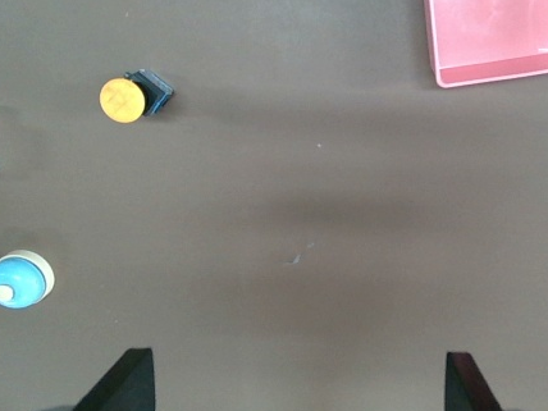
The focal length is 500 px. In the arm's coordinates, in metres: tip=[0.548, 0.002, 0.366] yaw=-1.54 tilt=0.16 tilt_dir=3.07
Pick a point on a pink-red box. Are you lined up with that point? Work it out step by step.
Pink-red box: pixel (517, 7)
Where the gripper would land: (328, 145)
Error right in the picture ≈ 0.186 m
Error up in the picture ≈ 0.137 m
Picture right, in the arm's axes = (cos(yaw), sin(yaw)) = (cos(-1.54), sin(-1.54)) = (0.031, -1.000)
Picture up, in the arm's axes = (-sin(yaw), cos(yaw)) = (1.000, 0.031)
Move = error right · picture right + error up · picture up = 0.186 · (0.031, -1.000) + 0.137 · (1.000, 0.031) = (0.143, -0.182) m
New position = tip + move = (0.548, 0.002) + (0.143, -0.182) = (0.691, -0.180) m
Distance to move = √(0.143² + (-0.182)²) = 0.231 m
Lined up (within 0.02 m)? 0.231 ≥ 0.02, so no
